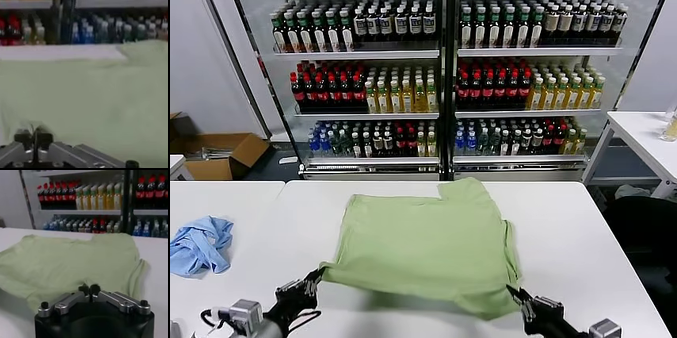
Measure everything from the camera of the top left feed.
Seen from the camera, which is farther off, the shirt at pixel 140,101 or the surface at 148,141?
shirt at pixel 140,101
Estimate how far from the lens the surface at 151,152 is. Give it in inches. Leave out the unit.
16.3
the depth at the surface at 26,4? Give it in inches. Leave out the unit.
50.0
Does the surface at 5,73 sit beyond the 8.7 inches mark from the camera? Yes or no?
Yes.
What distance separates the surface at 34,54 from the camera? Give it in inches. Leave out the unit.
24.7
What is the distance between the surface at 26,4 and the surface at 148,141, measured point to point? Give it in inches. Leave out the unit.
40.3
Report the point-to-point distance between the shirt at pixel 140,101 and the surface at 5,73. Give it in inches. Leave out the unit.
10.0
For this image, determine the depth of the surface at 85,57. Give it in inches. Leave out the unit.
25.5
